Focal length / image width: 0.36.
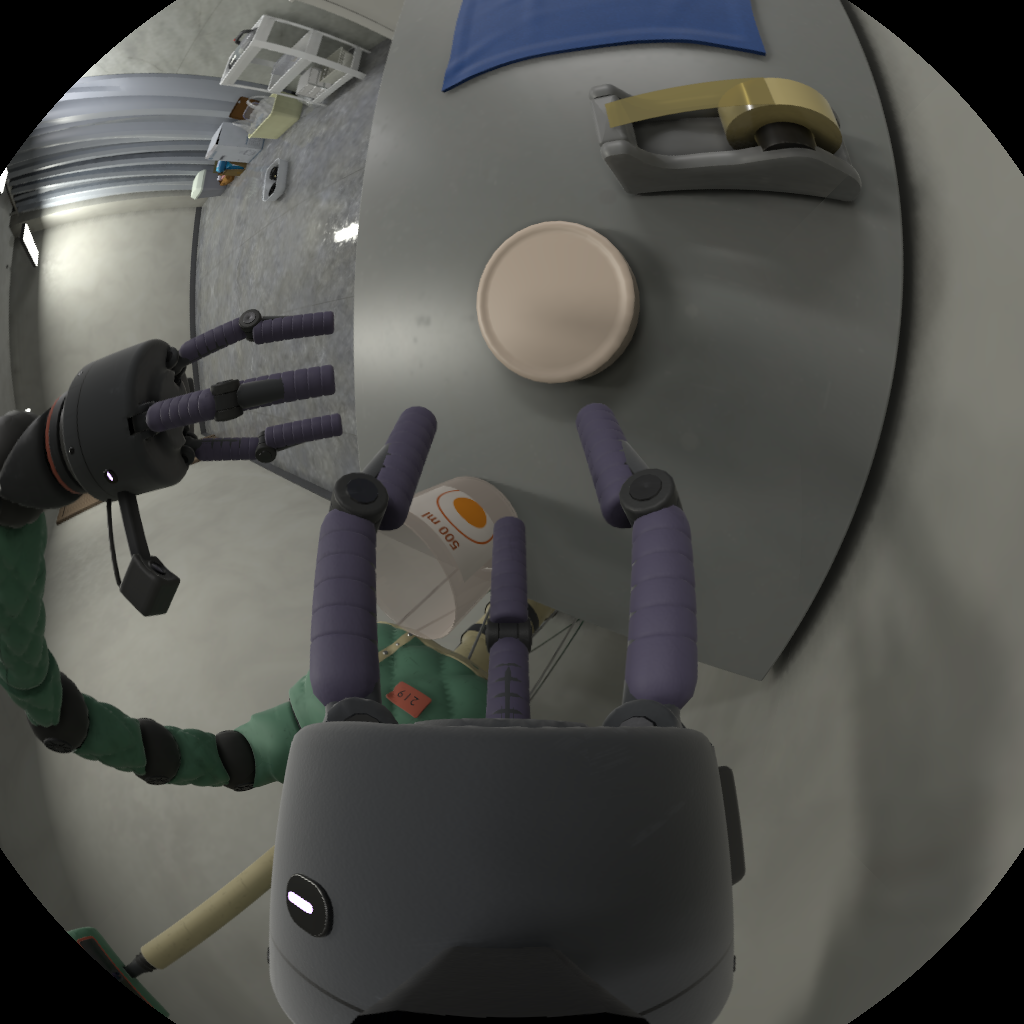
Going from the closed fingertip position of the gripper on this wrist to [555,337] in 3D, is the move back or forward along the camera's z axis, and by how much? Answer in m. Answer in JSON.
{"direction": "forward", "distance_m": 0.081}

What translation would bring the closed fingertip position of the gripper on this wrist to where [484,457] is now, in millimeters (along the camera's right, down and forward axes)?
(-21, -32, 168)

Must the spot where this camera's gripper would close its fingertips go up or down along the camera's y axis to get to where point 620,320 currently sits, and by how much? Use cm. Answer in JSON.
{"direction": "up", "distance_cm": 9.8}

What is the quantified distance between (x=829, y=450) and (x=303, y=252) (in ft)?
8.337

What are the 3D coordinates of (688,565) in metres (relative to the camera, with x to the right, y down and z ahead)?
(0.036, 0.011, 0.068)

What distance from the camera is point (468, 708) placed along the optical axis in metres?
0.508

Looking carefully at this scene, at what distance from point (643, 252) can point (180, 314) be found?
524.7cm

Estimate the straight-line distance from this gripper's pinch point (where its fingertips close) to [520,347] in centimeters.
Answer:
13.5

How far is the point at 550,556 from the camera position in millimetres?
301

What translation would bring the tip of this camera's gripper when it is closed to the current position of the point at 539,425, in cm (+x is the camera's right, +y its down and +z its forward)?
(2.2, -5.1, 13.3)

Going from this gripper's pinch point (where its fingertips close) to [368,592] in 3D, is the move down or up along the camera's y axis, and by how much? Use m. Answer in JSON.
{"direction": "down", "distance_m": 0.028}

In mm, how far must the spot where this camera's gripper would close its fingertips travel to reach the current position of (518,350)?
135

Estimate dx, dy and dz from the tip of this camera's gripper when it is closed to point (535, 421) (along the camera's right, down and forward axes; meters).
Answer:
(0.019, -0.054, 0.133)

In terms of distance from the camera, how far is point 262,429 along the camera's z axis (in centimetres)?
250.6

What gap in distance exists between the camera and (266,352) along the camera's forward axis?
83.36 inches

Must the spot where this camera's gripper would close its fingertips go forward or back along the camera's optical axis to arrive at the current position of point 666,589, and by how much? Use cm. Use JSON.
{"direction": "back", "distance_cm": 6.5}

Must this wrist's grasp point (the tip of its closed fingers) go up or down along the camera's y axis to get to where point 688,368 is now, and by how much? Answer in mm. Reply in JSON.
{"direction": "up", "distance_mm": 75}

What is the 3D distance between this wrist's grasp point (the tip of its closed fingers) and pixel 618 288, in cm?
14.1

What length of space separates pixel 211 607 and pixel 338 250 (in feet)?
6.047

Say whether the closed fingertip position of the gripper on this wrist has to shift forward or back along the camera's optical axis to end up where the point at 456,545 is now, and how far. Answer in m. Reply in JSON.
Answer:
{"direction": "forward", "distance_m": 0.105}
